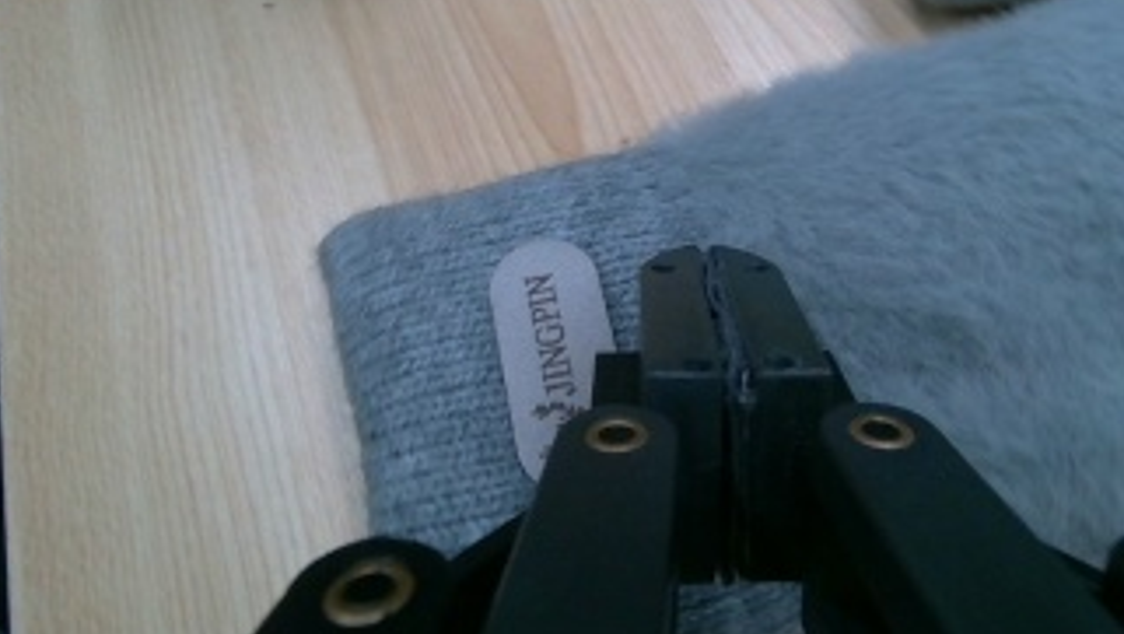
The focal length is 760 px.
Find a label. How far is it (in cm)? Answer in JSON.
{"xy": [547, 355], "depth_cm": 11.3}
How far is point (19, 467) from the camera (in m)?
0.138
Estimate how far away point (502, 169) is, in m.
0.158
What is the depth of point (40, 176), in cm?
16.7
